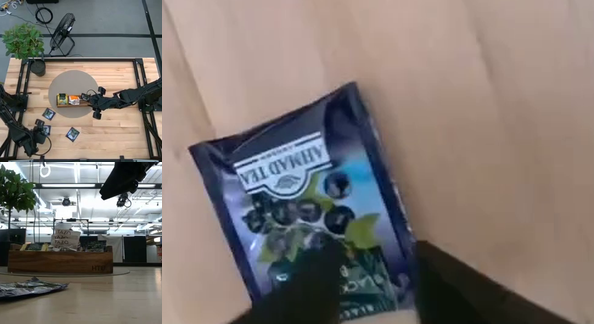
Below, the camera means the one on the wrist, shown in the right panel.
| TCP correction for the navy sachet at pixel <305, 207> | Left 23mm and up 5mm. |
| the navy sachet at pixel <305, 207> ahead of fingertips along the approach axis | 27mm. |
